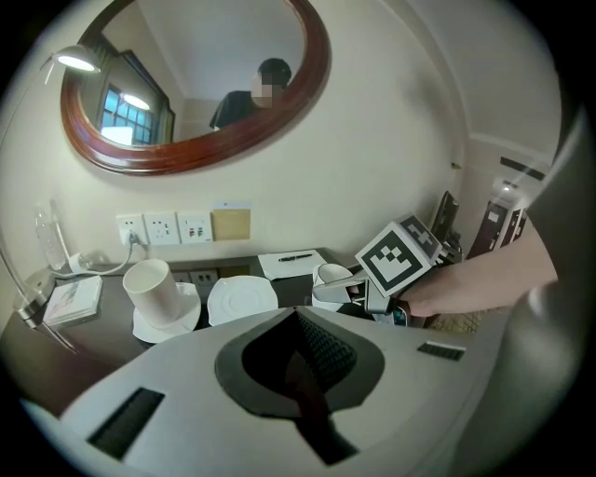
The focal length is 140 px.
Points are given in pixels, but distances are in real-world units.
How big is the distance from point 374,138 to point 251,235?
0.595 m

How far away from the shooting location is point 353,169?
1.544 feet

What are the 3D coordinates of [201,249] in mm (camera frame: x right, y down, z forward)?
(-271, 40, 363)

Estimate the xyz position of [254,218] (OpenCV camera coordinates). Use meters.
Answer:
(-0.118, -0.050, 0.399)

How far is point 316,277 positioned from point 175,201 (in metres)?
0.381

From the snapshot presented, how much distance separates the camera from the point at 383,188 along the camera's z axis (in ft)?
1.925

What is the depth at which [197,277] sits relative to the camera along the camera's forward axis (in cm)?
35.9

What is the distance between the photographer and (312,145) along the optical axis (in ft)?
1.234

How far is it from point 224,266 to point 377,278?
0.372 metres

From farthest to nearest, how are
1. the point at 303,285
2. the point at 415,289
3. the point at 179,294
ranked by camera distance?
the point at 303,285 > the point at 179,294 > the point at 415,289

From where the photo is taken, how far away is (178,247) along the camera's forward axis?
1.083ft

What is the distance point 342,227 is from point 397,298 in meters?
0.441

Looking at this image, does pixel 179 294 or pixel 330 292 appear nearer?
pixel 330 292

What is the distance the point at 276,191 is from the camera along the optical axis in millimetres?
393

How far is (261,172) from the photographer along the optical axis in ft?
1.160

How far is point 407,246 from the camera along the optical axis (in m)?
0.116

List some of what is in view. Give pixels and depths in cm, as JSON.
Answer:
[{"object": "cup", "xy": [332, 273], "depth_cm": 28.6}]
